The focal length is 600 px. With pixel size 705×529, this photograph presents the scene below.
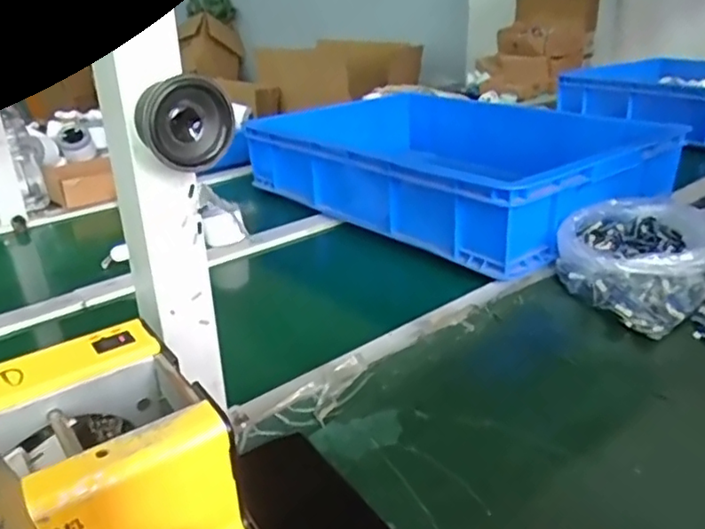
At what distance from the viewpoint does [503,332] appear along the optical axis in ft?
2.02

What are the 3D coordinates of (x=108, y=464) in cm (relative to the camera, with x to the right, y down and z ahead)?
(-10.4, 8.5, 25.7)

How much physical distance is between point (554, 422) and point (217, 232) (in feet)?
1.76

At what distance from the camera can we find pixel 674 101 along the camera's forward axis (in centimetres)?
121.1

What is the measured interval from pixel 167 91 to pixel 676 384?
492mm

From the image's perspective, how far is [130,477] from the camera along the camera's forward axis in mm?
261

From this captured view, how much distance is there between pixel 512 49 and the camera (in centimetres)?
198.3

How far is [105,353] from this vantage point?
33.6cm

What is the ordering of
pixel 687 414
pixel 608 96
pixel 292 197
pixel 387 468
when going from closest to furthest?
1. pixel 387 468
2. pixel 687 414
3. pixel 292 197
4. pixel 608 96

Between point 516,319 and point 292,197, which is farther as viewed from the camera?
point 292,197

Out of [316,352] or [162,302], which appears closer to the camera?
[162,302]

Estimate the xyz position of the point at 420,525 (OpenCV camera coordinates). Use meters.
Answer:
(0.045, 0.173, 0.400)

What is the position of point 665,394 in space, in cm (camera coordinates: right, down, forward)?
(27.6, 11.5, 53.4)

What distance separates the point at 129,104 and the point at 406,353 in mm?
335

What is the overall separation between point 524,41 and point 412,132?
882 millimetres

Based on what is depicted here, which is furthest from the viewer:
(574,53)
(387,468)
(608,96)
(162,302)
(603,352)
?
(574,53)

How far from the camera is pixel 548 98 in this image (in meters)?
1.89

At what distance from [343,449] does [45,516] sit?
26.1cm

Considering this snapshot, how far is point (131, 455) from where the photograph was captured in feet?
0.86

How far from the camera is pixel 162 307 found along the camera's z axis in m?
0.41

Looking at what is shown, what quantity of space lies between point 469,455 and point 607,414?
0.13 m

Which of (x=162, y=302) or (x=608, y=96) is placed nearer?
(x=162, y=302)

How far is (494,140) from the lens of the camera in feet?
3.81
